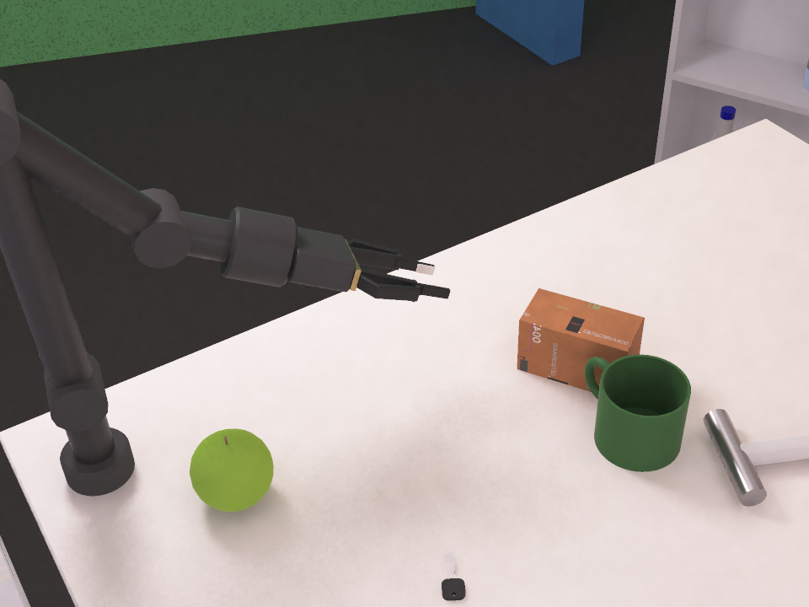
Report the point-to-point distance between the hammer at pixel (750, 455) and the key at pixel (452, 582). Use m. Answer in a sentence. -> The distance is about 0.34 metres.
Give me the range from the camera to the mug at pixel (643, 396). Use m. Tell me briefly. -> Maybe 1.22 metres.
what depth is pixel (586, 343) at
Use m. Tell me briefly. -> Estimated at 1.22 metres.
